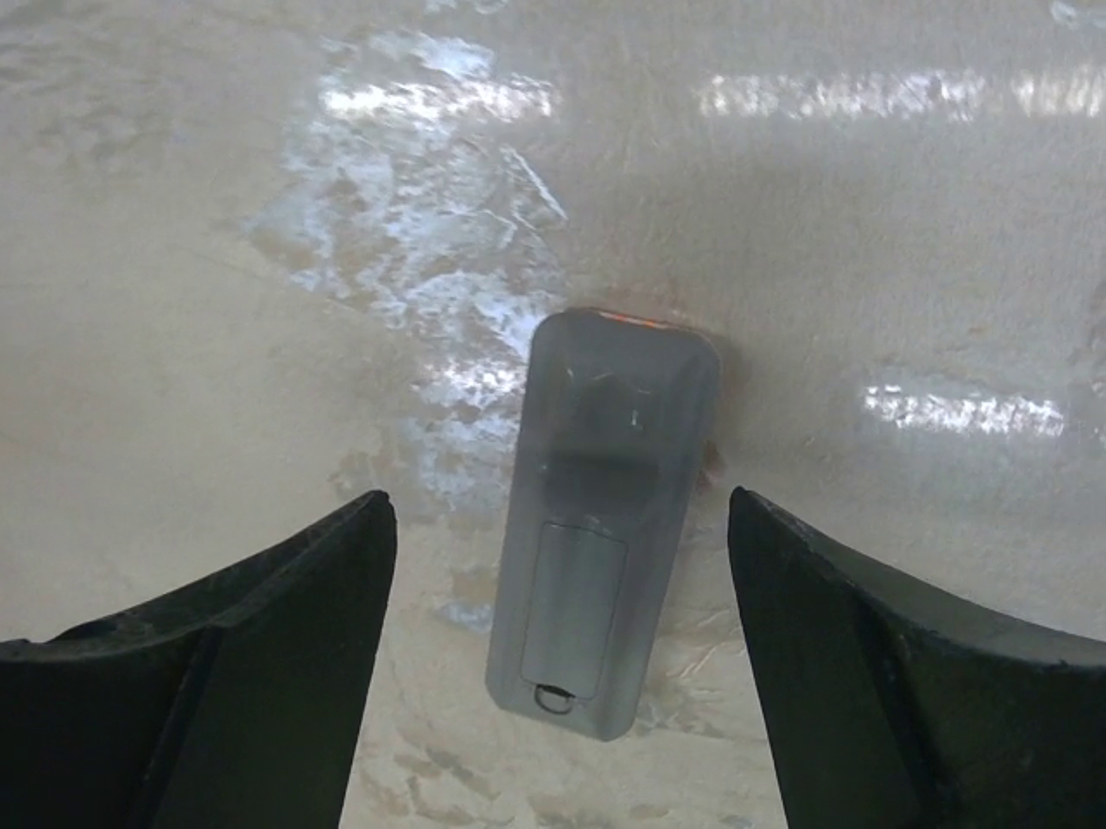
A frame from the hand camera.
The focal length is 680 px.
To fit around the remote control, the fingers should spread 2 inches.
